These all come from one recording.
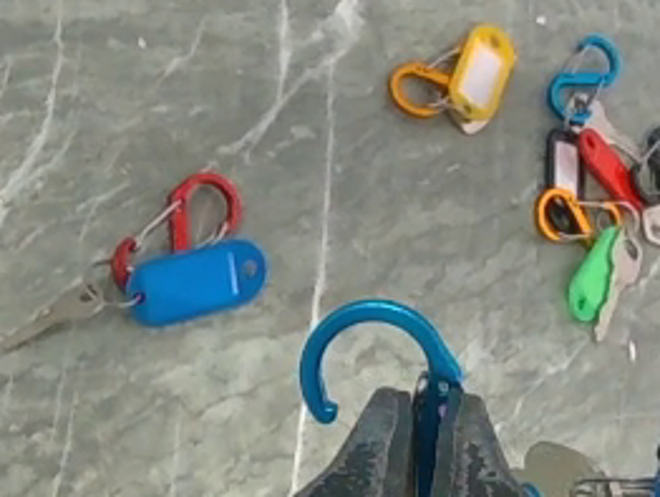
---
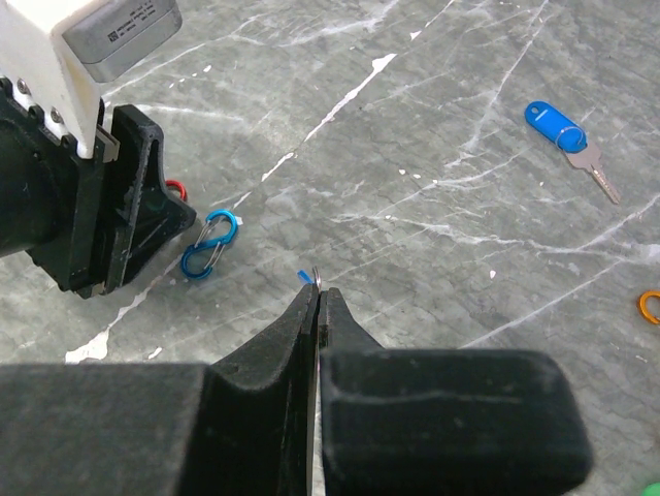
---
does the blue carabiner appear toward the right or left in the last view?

left

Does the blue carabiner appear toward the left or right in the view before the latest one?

right

